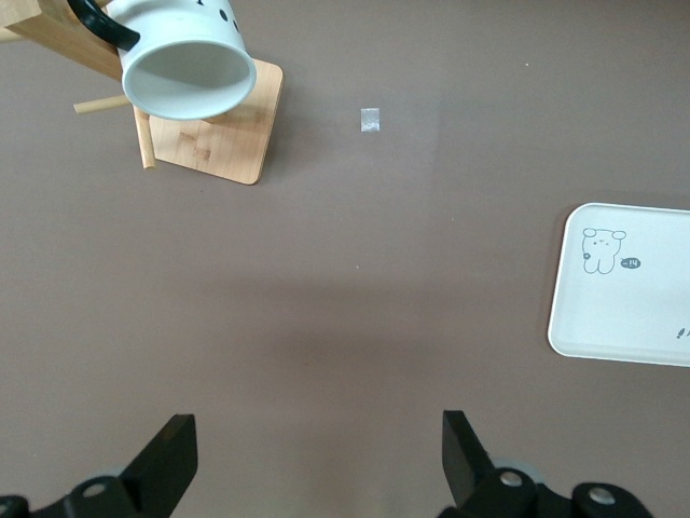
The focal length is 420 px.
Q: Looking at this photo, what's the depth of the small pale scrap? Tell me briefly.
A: The small pale scrap sits about 22.0 in away.
